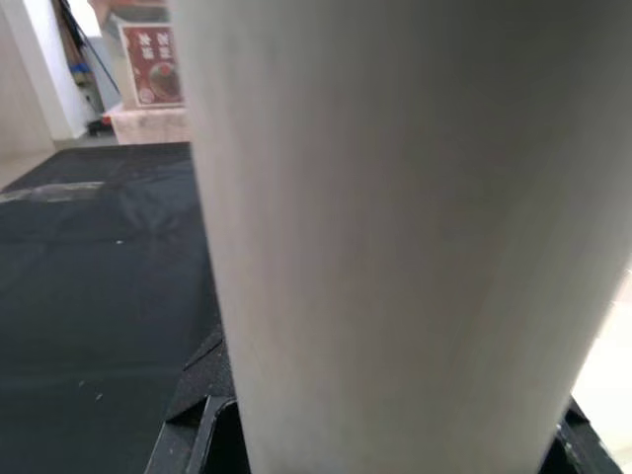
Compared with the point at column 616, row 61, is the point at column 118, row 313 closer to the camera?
Nope.
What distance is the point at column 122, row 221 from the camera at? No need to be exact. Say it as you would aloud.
Four hundred eighty-nine millimetres.
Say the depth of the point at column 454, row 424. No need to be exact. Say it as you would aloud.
Fifty-eight millimetres.
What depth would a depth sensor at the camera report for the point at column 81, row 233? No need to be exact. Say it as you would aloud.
Four hundred sixty-eight millimetres.
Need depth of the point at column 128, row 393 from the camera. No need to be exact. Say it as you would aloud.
Two hundred seventy-one millimetres.
